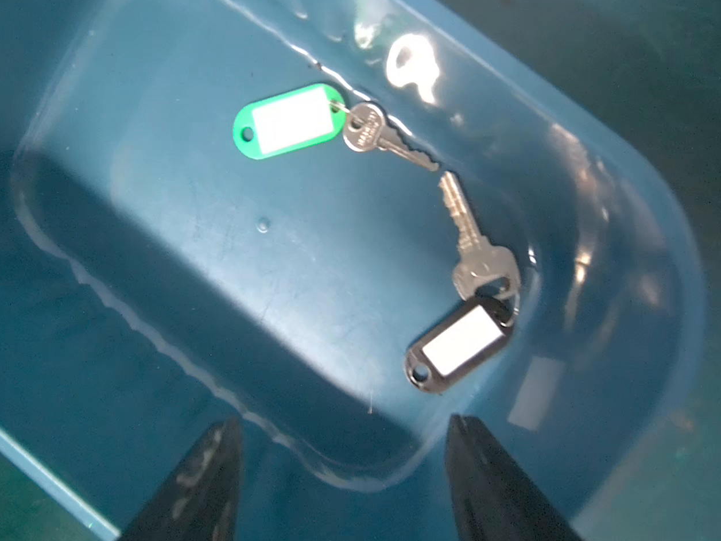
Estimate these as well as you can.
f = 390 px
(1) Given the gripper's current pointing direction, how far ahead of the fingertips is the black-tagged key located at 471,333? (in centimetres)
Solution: Roughly 6.2 centimetres.
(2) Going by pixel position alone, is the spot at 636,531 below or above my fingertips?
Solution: In the photo, the spot at 636,531 is below the fingertips.
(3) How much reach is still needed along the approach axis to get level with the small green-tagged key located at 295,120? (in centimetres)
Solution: 10.3 centimetres.
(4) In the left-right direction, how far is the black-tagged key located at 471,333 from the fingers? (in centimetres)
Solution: Probably 5.0 centimetres to the right.
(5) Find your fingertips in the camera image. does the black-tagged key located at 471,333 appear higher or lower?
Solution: In the camera image, the black-tagged key located at 471,333 appears higher than the fingertips.
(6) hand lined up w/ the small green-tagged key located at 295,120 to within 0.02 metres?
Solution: Nope.
